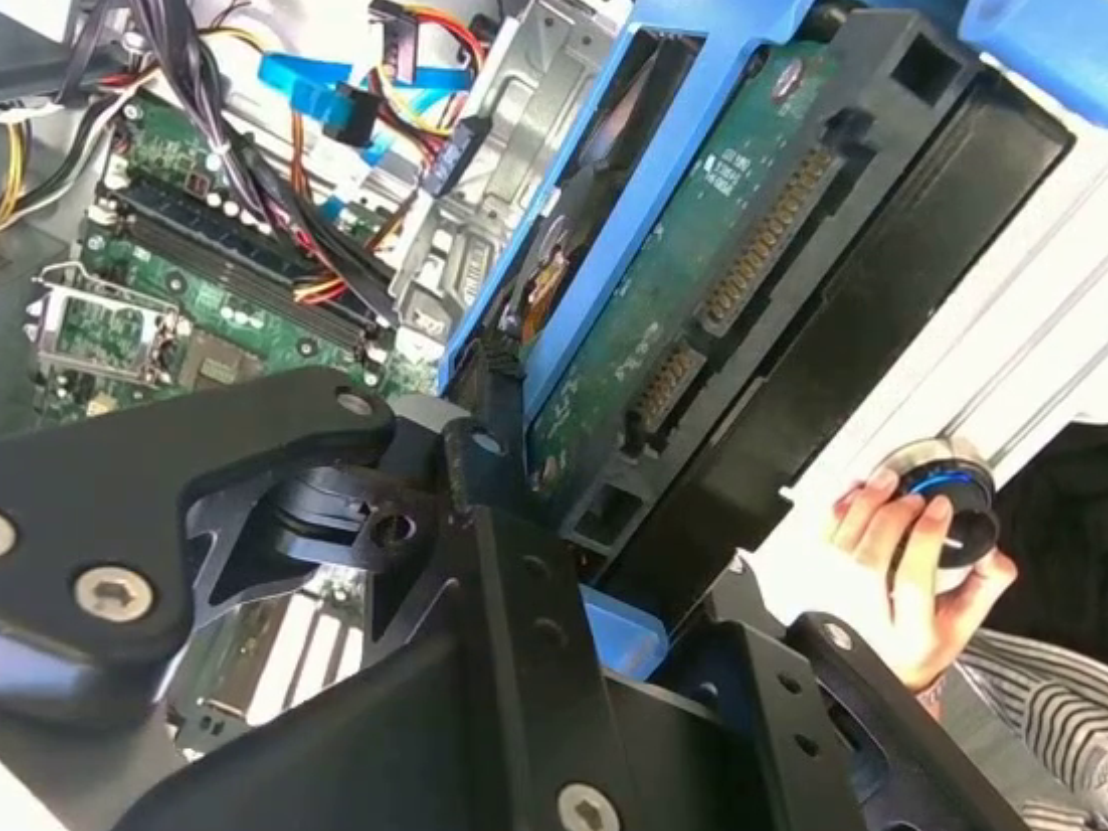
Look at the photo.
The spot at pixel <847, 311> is 32.8 cm above the table.
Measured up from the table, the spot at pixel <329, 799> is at 38.2 cm.
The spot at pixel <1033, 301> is 0.0 cm above the table.
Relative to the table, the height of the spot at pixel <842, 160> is 32.6 cm.
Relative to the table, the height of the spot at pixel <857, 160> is 32.7 cm.
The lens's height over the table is 42.2 cm.
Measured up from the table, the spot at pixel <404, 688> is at 36.8 cm.
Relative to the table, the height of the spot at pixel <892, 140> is 32.8 cm.
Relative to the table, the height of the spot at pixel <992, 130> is 32.9 cm.
